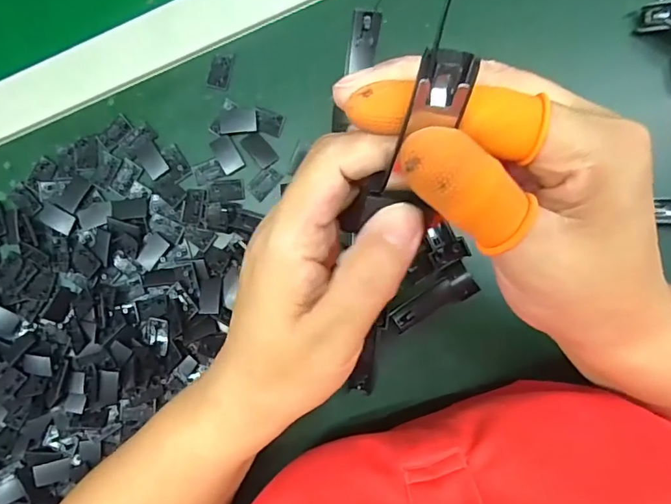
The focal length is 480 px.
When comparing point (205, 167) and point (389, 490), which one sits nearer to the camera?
point (389, 490)

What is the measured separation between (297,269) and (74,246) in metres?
0.244

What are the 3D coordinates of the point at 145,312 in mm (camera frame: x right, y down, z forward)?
(-137, 44, 335)

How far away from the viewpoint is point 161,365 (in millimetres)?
332

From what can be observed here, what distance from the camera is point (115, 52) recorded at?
0.339m

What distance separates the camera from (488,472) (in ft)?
0.688

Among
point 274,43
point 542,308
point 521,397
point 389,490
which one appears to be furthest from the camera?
point 274,43

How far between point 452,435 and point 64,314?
0.278 meters

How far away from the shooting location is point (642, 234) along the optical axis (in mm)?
166

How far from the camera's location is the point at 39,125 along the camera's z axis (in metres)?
0.347

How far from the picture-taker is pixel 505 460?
21.2 cm

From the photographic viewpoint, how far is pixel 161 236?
0.337 m

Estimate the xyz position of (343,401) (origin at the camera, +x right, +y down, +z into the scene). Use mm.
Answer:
(5, 104, 329)

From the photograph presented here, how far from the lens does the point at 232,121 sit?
33.8 cm

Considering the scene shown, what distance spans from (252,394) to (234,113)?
21.7cm

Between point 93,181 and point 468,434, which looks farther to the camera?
point 93,181

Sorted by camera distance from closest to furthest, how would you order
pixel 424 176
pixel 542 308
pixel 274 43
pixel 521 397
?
pixel 424 176 → pixel 542 308 → pixel 521 397 → pixel 274 43

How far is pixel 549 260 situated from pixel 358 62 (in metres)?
0.170

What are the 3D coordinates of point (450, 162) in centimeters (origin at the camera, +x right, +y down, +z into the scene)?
(3.4, -2.6, 14.8)

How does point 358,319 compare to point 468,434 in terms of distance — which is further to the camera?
point 468,434

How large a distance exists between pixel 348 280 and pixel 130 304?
0.751ft

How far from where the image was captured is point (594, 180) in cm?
15.6

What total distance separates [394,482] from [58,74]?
13.62 inches
